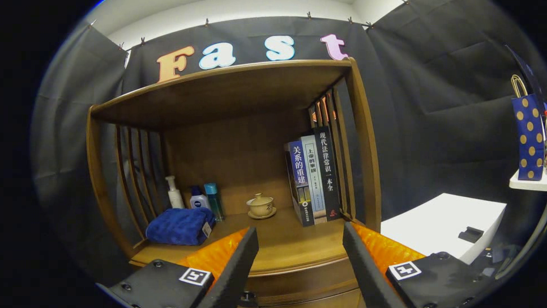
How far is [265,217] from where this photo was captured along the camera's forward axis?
22.24 inches

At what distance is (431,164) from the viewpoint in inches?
38.43

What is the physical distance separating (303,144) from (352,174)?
0.498 ft

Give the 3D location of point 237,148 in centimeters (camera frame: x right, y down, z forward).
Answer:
(-13.2, -2.3, 66.8)

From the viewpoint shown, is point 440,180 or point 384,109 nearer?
point 440,180

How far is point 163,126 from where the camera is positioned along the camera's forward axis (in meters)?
0.574

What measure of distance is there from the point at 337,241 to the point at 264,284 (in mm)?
197

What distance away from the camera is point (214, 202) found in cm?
58.8

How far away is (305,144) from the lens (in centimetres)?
46.9

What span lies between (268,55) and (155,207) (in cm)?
144.5

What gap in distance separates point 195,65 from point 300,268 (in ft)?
5.243

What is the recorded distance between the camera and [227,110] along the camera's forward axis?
0.546 metres

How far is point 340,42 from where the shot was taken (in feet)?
4.741

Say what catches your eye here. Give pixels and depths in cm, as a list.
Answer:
- drawer [302, 282]: 30.2 cm
- saucer [261, 215]: 56.4 cm
- wooden cabinet [367, 169]: 30.4 cm
- folded blue towel [180, 225]: 42.4 cm
- countertop [282, 243]: 38.5 cm

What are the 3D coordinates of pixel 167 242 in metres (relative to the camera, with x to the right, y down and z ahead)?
(-0.294, 0.266, 0.383)

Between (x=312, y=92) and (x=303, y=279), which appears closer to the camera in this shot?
(x=303, y=279)

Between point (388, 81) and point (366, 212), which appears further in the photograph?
point (388, 81)

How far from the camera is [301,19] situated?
1.466 m
